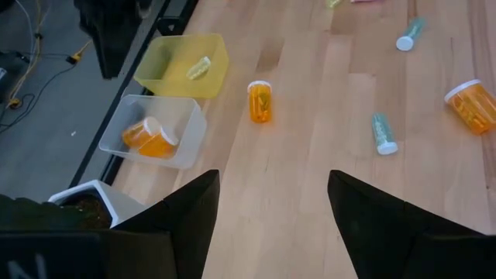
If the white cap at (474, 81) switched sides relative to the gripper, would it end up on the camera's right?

no

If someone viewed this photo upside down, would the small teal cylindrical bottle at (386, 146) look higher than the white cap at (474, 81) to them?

yes

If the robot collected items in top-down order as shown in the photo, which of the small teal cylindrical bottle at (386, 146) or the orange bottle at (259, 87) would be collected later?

the small teal cylindrical bottle

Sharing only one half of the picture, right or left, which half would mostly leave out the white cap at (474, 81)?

left

